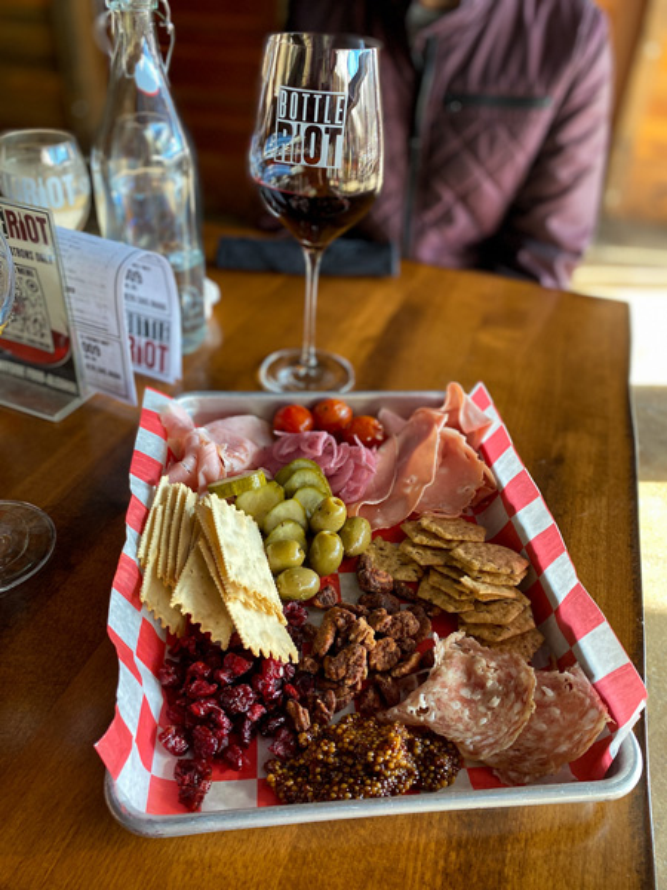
<question>For this image, determine the depth of the metal serving tray. In metres, please. Return JSON.</question>
<answer>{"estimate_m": 0.455}</answer>
<question>Need depth of the wine glass seen at (316,169) from the camera. In metres, please. Return JSON.</question>
<answer>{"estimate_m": 0.641}</answer>
<question>Work out how far the spot at (340,106) is from the camera's viewpoint. In metres, please. Return JSON.</question>
<answer>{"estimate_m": 0.621}</answer>
<question>Work out how far the spot at (568,690) is from the camera's viewpoint. In metres, please. Return JSON.</question>
<answer>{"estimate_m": 0.510}</answer>
<question>In the actual world, the metal serving tray seen at (381,806) is how far from the wine glass seen at (316,169)? In metres, please. Return JSON.</question>
<answer>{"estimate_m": 0.388}</answer>
<question>How far does the camera sit from the spot at (510,631)? In metres, please. Return JSON.</question>
<answer>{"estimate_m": 0.550}</answer>
<question>How far is the spot at (316,721) from where the picture was taken? In metres, please. Return JSON.</question>
<answer>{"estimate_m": 0.512}</answer>
